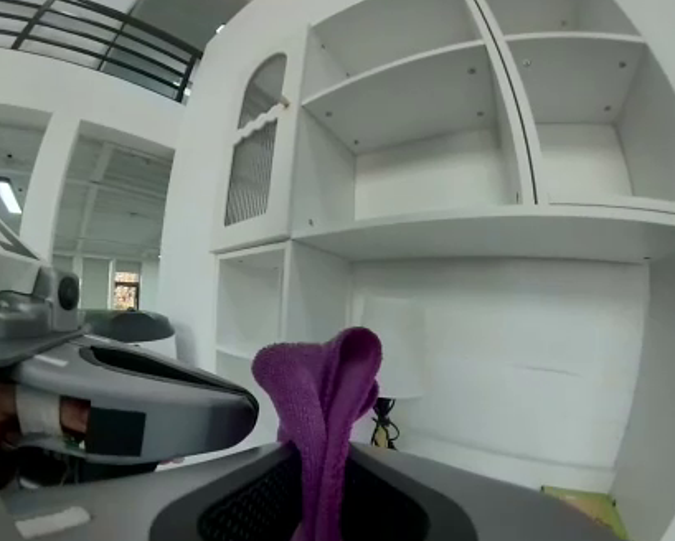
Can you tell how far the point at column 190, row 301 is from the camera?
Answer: 1.236 metres
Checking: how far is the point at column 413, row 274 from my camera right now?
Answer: 0.591 metres
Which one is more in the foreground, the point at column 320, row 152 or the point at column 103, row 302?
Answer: the point at column 320, row 152
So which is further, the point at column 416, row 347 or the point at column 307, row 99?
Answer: the point at column 307, row 99
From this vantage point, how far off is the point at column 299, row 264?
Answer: 0.502 metres
